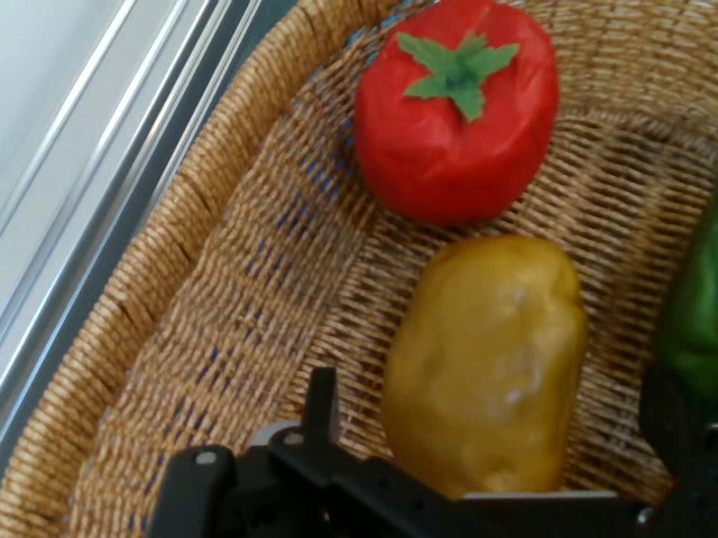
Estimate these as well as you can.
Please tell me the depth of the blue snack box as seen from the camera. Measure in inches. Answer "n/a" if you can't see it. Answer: n/a
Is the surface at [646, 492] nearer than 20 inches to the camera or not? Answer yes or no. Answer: yes
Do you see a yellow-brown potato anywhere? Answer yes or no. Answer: yes
